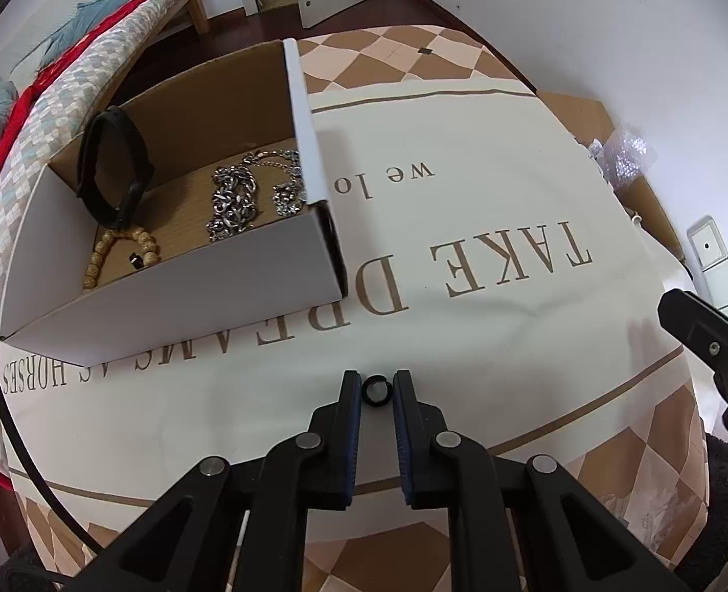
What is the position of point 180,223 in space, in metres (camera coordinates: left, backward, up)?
(0.112, -0.164, 0.044)

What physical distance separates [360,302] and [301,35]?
5.122 ft

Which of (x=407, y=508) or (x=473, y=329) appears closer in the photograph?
(x=407, y=508)

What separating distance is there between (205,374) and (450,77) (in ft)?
0.879

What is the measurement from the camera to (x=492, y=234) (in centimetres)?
15.3

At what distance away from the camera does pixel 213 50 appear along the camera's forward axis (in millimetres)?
1072

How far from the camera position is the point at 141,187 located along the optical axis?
14.0 centimetres

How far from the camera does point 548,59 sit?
620 millimetres

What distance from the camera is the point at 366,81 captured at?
0.660 feet

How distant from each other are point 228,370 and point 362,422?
0.067 m

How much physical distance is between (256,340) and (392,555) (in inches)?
4.66

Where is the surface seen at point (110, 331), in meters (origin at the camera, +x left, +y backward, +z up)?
(0.111, -0.103, -0.015)

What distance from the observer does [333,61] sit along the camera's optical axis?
0.215m

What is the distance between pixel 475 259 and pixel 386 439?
9.5 cm

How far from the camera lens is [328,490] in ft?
0.206

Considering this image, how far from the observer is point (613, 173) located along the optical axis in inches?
19.69

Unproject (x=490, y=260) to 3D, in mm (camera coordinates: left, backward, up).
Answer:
(-63, -148, 18)

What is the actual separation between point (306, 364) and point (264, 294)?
38 mm

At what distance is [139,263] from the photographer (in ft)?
0.491

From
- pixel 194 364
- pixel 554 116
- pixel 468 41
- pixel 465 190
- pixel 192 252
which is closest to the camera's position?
pixel 192 252

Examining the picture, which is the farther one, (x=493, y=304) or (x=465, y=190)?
(x=465, y=190)

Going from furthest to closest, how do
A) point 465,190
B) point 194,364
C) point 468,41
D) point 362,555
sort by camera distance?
point 468,41 > point 465,190 > point 194,364 > point 362,555

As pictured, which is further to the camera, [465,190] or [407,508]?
[465,190]
